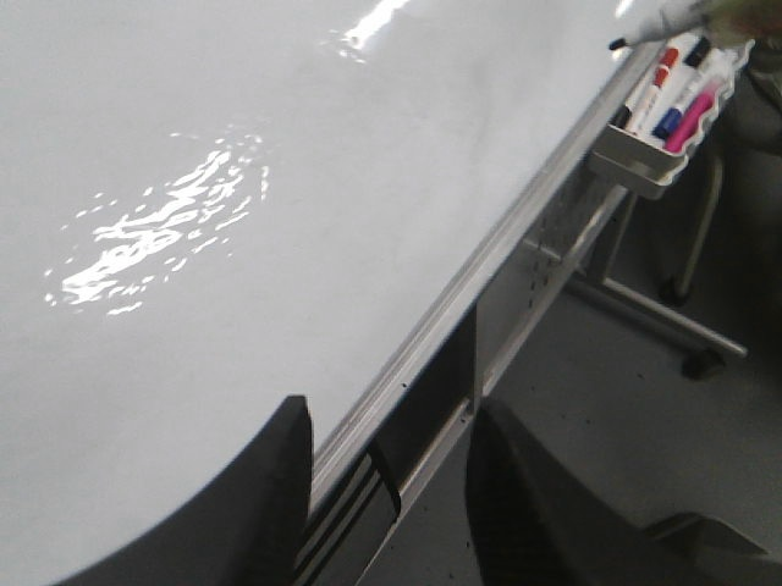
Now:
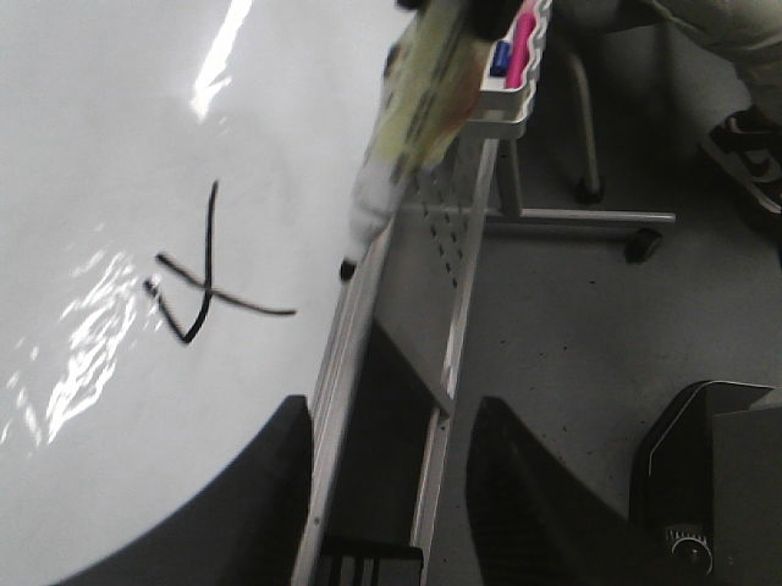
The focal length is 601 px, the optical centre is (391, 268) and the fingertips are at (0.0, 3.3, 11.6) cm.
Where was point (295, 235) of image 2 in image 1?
[472, 173]
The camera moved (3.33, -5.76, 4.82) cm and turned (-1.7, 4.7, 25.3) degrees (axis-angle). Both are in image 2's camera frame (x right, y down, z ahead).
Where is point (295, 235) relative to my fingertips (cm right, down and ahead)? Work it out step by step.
Match in image 1: (472, 173)
Lens distortion: small
Without the rotation = (472, 173) rotated by (1.7, -4.7, -25.3) degrees = (372, 141)
Parallax in y = 141 - 235 = -94 px
Pixels from centre = 141 - 268 = -127 px
Depth = (focal length * move down - pixels from centre * move ahead) / parallax = (601 * (-5.76) - (-127) * 4.82) / (-94) = (-3461.76 - (-612.14)) / (-94) = -2849.62 / (-94) = 30.3 cm
Right of the camera = (x - centre x) * depth / focal length = (295 - 391) * 30.3 / 601 = -4.8 cm
Down from the camera = (y - centre y) * depth / focal length = (235 - 268) * 30.3 / 601 = -1.7 cm
From the fingertips = (right, down, depth) - fingertips = (-4.8, -1.7, 30.3) - (0.0, 3.3, 11.6) = (-4.8, -5.0, 18.7) cm
Between the fingers? no
